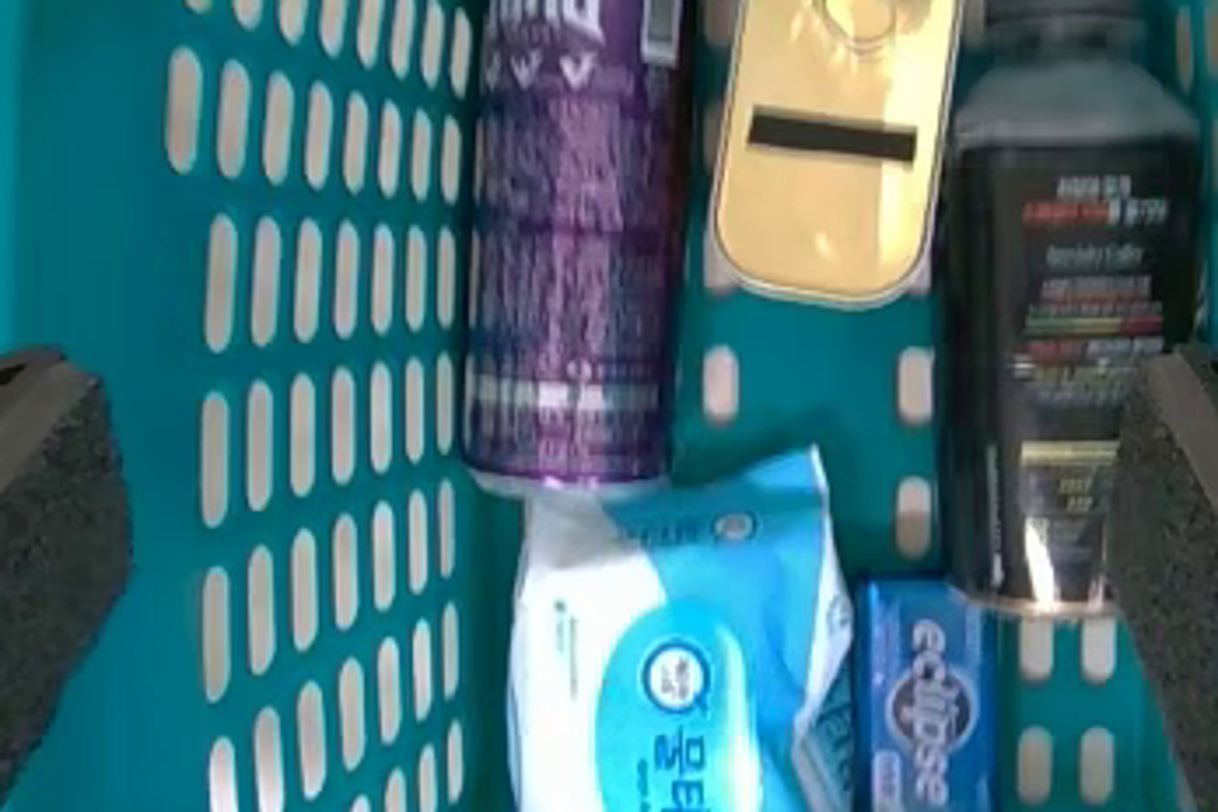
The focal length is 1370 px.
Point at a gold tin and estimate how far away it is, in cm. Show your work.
Position in the image: (838, 103)
Endpoints: (725, 85), (947, 115)
Size in the image = √((947 − 725)² + (115 − 85)²) = 224 px
Physical size ≈ 5.7 cm
Depth = focal length × physical size ÷ size in the image = 1370 × 5.7 ÷ 224 = 34.9 cm
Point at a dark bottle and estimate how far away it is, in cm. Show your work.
Position in the image: (1069, 288)
Endpoints: (936, 283), (1198, 283)
Size in the image = 1198 − 936 = 262 px
Physical size ≈ 6.3 cm
Depth = focal length × physical size ÷ size in the image = 1370 × 6.3 ÷ 262 = 32.9 cm
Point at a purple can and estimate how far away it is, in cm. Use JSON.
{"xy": [575, 183], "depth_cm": 34.5}
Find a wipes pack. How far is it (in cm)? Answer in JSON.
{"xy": [684, 750], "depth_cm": 35.2}
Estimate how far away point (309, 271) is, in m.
0.30
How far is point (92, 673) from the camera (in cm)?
22.5
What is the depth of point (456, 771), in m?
0.38
